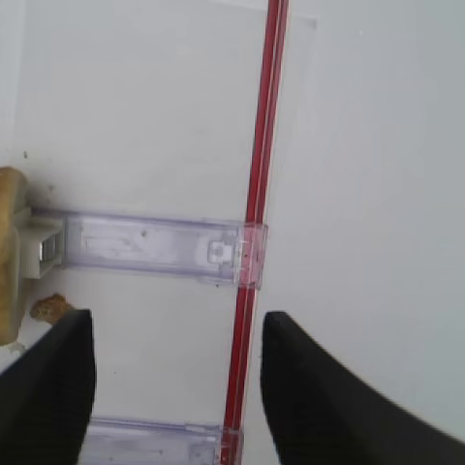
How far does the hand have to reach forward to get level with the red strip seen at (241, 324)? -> 14.3 centimeters.
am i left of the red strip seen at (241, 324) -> Yes.
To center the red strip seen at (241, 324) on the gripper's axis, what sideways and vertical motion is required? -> 3.9 centimeters right, then 9.0 centimeters down.
